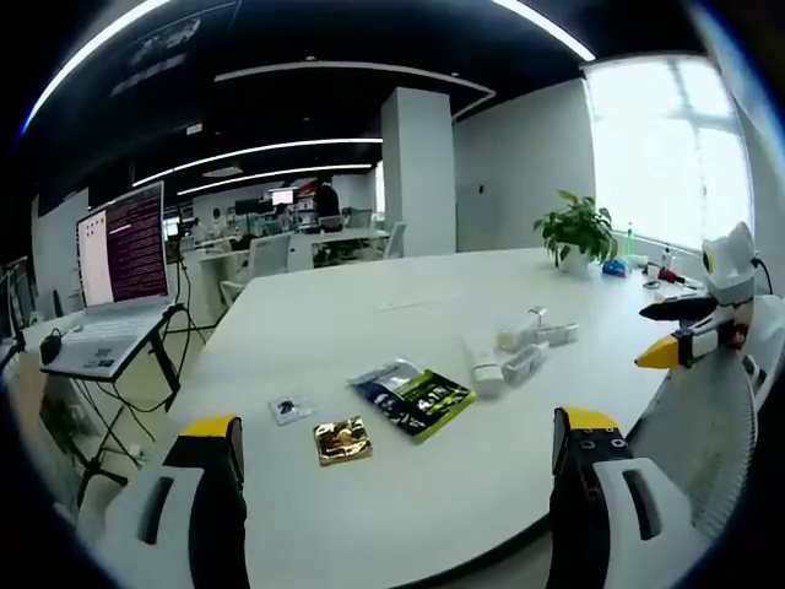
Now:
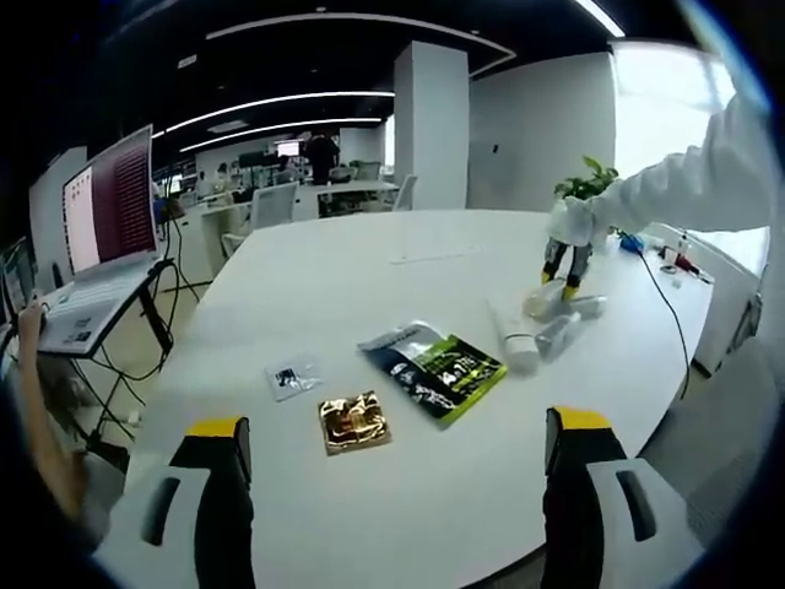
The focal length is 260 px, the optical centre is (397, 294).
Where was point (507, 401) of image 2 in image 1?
[475, 421]
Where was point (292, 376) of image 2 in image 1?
[292, 406]
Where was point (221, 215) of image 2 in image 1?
[219, 261]
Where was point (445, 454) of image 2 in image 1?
[419, 464]
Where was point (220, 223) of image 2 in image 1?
[217, 270]
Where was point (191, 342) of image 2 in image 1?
[199, 380]
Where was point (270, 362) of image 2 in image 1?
[272, 394]
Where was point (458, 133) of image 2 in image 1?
[444, 177]
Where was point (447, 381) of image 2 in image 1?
[422, 406]
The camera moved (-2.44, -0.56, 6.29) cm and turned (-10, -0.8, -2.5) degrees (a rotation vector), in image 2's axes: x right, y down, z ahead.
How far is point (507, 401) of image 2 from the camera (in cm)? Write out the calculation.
In image 1: (475, 421)
Lens distortion: too large to triangulate
Depth by eye ≈ 25.3 cm
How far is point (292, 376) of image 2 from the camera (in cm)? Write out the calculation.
In image 1: (292, 406)
Lens distortion: too large to triangulate
Depth by eye ≈ 29.2 cm
